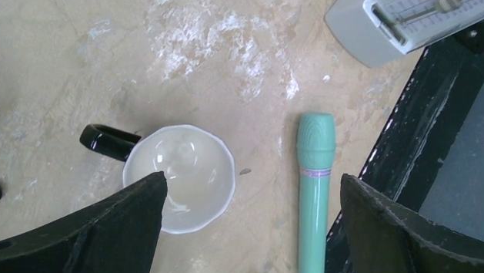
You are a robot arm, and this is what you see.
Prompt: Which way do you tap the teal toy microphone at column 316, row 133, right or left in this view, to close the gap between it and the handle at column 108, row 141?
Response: left

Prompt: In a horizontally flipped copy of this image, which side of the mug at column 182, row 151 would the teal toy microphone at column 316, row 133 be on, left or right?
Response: left

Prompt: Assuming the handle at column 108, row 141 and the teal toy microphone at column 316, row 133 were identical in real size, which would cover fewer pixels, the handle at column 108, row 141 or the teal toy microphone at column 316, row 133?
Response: the teal toy microphone

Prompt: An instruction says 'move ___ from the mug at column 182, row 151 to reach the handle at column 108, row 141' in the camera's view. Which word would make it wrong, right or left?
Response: right

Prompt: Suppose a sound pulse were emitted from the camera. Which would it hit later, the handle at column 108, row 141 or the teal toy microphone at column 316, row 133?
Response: the teal toy microphone

